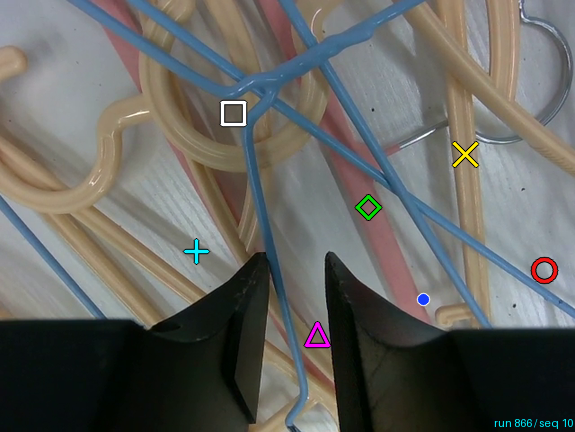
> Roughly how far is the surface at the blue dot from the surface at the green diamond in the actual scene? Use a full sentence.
A string stretched from the surface at the blue dot to the surface at the green diamond would measure 0.057 meters.
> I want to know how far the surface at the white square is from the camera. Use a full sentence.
From the look of it, the surface at the white square is 0.149 meters from the camera.
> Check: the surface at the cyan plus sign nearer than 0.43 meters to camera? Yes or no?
yes
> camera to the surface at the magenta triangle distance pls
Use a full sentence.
From where the picture was taken, the surface at the magenta triangle is about 0.186 meters away.
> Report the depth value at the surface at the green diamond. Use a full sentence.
Looking through the camera, the surface at the green diamond is about 0.157 meters away.
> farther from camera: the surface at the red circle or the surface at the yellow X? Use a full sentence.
Given the surface at the red circle and the surface at the yellow X, the farther one from the lens is the surface at the red circle.
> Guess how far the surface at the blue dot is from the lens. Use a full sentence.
The camera is separated from the surface at the blue dot by 0.173 meters.
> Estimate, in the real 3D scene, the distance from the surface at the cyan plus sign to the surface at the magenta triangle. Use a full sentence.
From the surface at the cyan plus sign to the surface at the magenta triangle it is 0.077 meters.
